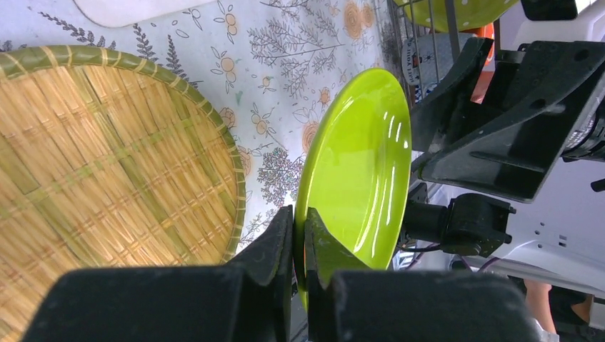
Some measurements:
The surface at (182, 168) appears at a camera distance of 0.21 metres.
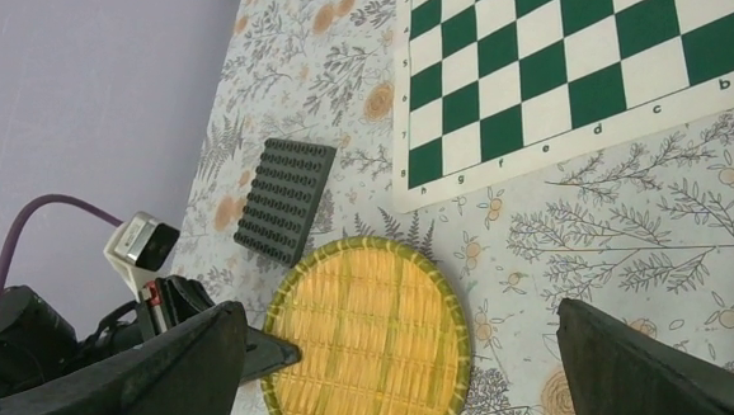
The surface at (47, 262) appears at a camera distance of 0.77 metres.
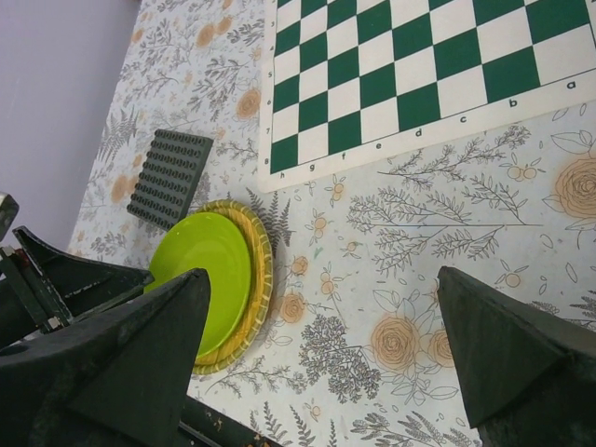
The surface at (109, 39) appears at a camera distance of 0.83 metres.
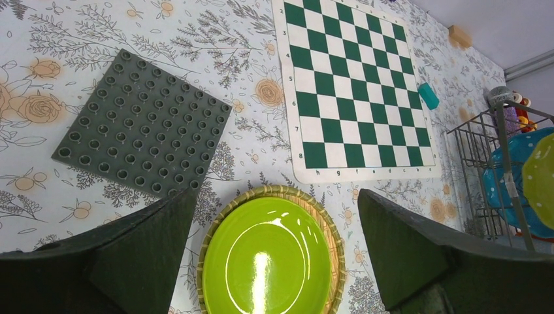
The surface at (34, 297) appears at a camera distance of 0.06 metres.
